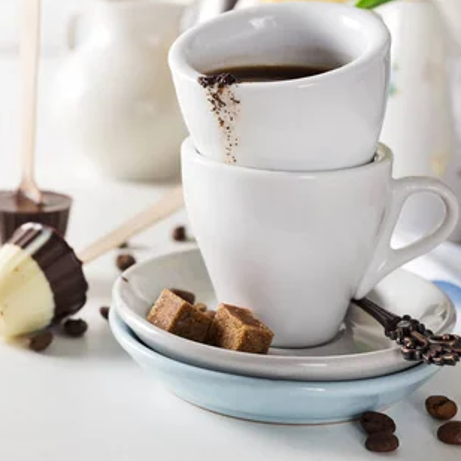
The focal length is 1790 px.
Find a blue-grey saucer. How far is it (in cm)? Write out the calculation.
Location: (267, 390)
Opposite edges: (121, 345), (408, 396)
Size in the image = √((408 − 121)² + (396 − 345)²) = 291 px
Physical size ≈ 8.9 cm
Distance = focal length × physical size / size in the image = 1790 × 8.9 / 291 = 54.7 cm
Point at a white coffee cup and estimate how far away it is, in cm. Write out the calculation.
Location: (302, 237)
Opposite edges: (197, 237), (445, 237)
Size in the image = 445 − 197 = 248 px
Physical size ≈ 8.1 cm
Distance = focal length × physical size / size in the image = 1790 × 8.1 / 248 = 58.5 cm
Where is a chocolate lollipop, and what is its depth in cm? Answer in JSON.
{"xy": [26, 194], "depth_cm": 71.1}
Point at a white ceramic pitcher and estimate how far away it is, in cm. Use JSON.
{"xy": [123, 88], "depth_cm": 83.2}
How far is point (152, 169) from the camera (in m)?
0.843
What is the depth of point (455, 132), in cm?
72.5
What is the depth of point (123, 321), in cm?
58.6
